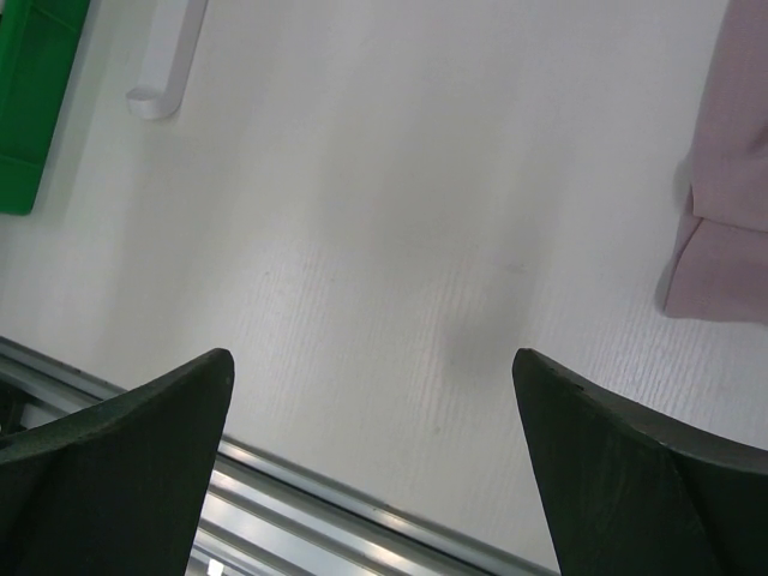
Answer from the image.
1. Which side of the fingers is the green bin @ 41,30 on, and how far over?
11.0 in to the left
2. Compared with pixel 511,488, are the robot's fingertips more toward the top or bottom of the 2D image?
top
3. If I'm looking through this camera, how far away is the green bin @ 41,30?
15.2 in
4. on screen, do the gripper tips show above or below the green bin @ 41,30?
below
